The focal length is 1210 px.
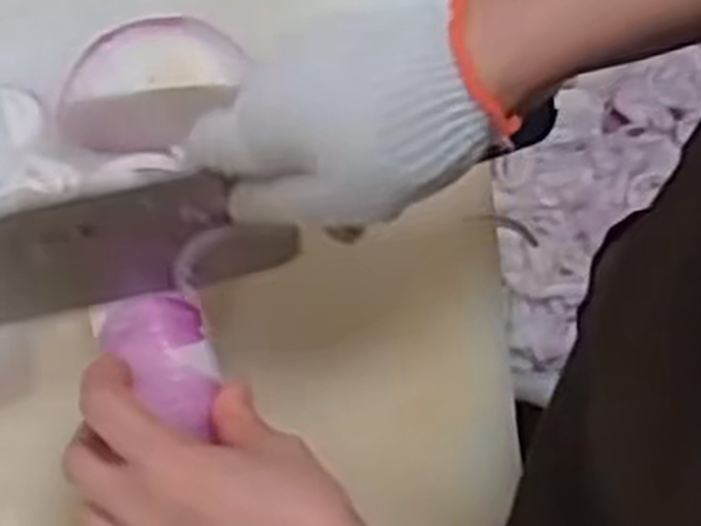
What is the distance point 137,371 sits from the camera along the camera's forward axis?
50.3 cm

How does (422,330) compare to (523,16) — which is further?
(422,330)

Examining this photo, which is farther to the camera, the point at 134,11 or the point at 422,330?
the point at 134,11

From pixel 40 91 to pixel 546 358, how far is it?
0.504m

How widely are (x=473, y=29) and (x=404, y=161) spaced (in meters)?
0.053

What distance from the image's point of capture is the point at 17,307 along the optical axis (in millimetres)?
489

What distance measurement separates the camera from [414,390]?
1.854ft

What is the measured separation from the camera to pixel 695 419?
269 mm

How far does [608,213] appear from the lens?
39.95 inches

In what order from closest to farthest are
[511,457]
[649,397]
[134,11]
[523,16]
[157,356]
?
[649,397] < [523,16] < [157,356] < [511,457] < [134,11]

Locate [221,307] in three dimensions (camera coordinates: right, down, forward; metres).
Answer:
(-0.060, 0.020, 0.562)

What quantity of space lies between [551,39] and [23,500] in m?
0.296

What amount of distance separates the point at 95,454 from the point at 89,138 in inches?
7.11

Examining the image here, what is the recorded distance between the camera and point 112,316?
51.0cm

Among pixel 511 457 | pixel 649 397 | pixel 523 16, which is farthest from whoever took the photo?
pixel 511 457

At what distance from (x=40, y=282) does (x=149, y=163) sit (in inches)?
4.74

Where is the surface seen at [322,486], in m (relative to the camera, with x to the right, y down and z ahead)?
(-0.010, 0.082, 0.453)

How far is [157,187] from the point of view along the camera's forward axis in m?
0.452

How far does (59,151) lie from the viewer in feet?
1.916

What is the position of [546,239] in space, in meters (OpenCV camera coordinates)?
(0.163, -0.020, 1.011)

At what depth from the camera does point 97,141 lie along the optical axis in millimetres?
591

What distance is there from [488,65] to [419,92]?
0.026 meters

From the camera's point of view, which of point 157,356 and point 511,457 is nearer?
point 157,356
